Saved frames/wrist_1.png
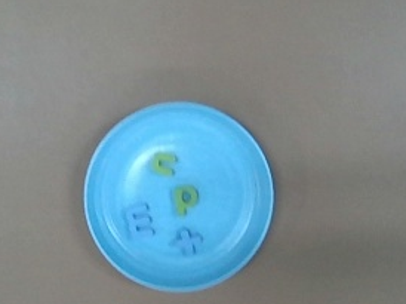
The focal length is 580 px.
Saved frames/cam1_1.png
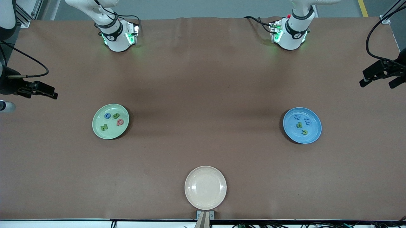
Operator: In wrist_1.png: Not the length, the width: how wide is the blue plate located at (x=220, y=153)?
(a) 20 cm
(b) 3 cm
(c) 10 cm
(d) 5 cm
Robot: (a) 20 cm
